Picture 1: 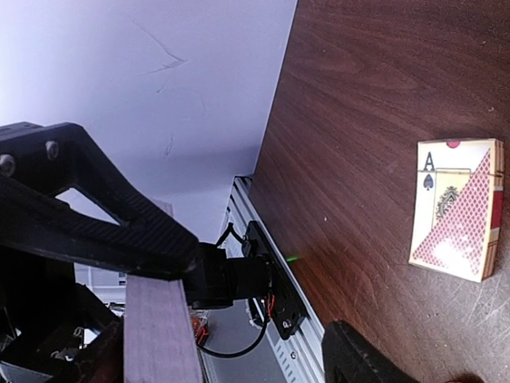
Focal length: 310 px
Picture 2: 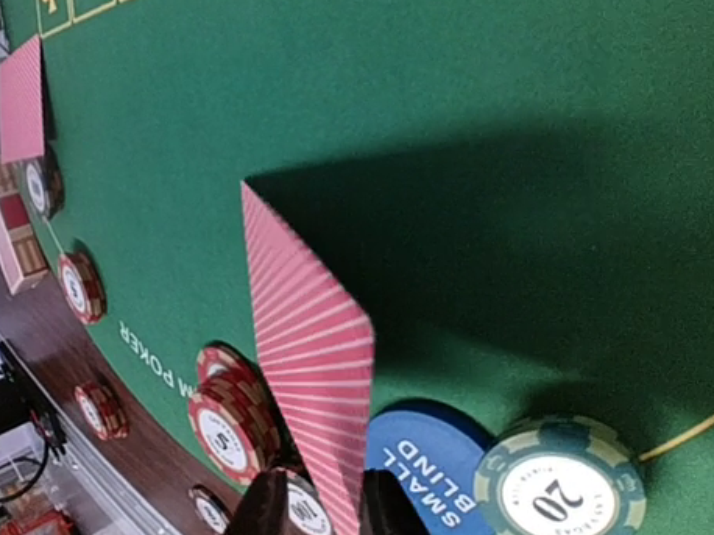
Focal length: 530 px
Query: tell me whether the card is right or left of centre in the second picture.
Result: Left
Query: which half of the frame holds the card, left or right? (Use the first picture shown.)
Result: Right
